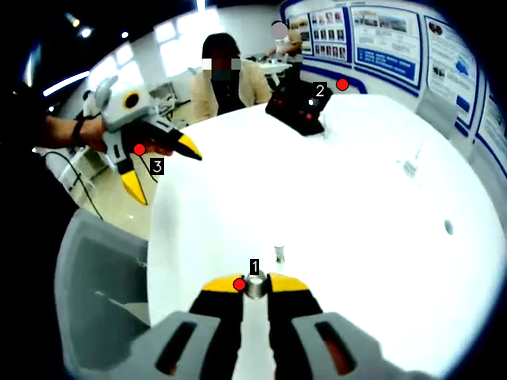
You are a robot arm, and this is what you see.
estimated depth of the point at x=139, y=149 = 216 mm
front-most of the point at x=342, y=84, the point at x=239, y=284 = The point at x=239, y=284
